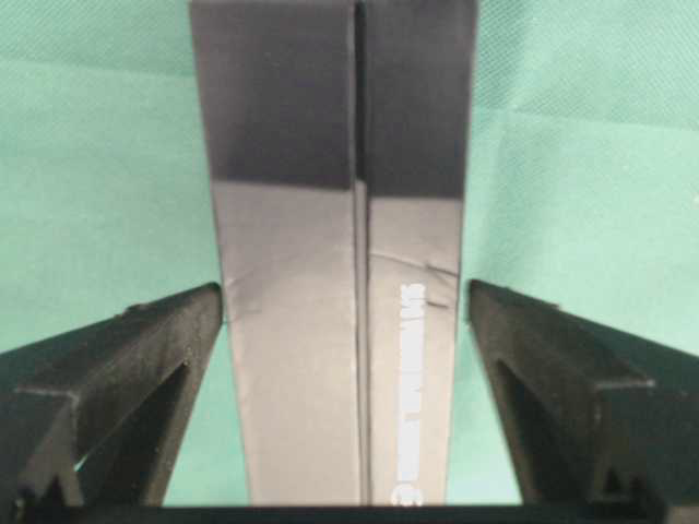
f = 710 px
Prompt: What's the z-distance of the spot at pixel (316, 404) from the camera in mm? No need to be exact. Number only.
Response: 172

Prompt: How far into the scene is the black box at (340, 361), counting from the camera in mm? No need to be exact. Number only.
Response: 165

